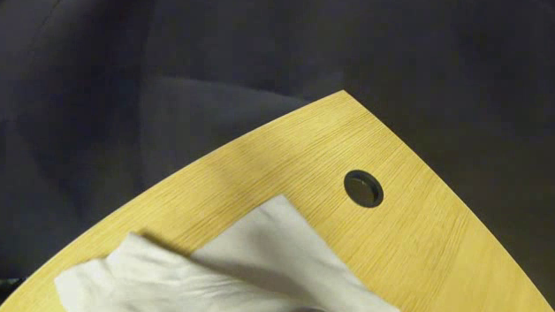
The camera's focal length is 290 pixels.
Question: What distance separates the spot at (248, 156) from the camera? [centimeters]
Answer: I'd estimate 34.4 centimeters.

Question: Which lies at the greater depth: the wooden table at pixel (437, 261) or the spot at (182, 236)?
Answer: The wooden table at pixel (437, 261) is more distant.

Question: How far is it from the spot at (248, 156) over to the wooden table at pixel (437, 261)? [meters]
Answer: Roughly 0.296 meters in a straight line.

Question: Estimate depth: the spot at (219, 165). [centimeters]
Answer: 32.3 centimeters, roughly.

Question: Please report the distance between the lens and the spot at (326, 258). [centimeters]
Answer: It's roughly 27.6 centimeters from the lens.

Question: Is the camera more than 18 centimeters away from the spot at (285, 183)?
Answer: yes

